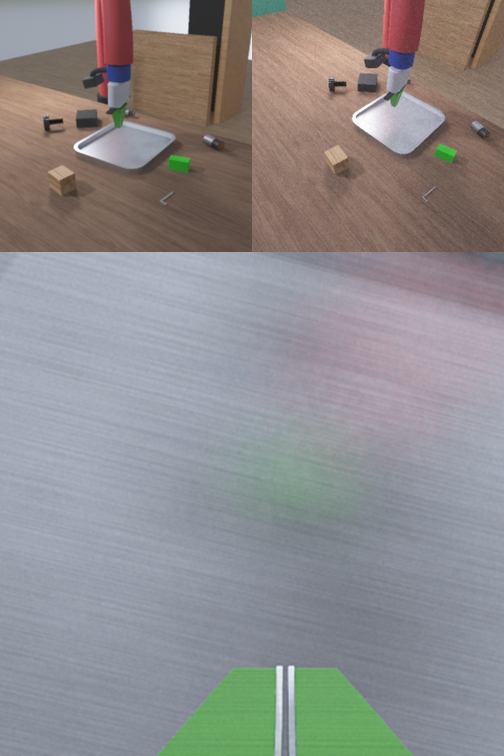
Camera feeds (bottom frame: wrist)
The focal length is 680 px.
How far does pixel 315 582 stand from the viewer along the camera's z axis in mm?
168

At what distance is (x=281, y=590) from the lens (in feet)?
0.555

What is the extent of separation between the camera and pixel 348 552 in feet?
0.543

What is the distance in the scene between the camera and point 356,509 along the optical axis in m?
0.163

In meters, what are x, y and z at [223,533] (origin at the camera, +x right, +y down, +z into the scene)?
(-0.007, 0.007, 0.166)

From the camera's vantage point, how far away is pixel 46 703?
7.12 inches

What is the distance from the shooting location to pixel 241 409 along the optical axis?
158 millimetres

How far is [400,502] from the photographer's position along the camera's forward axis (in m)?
0.162

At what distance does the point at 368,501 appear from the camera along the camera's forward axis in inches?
6.39

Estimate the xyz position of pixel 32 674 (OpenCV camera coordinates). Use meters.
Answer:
(-0.056, 0.044, 0.179)

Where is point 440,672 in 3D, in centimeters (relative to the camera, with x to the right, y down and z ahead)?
(4.8, 4.3, 17.2)

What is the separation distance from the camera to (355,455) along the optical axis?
16.0cm

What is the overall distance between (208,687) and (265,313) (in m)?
0.094
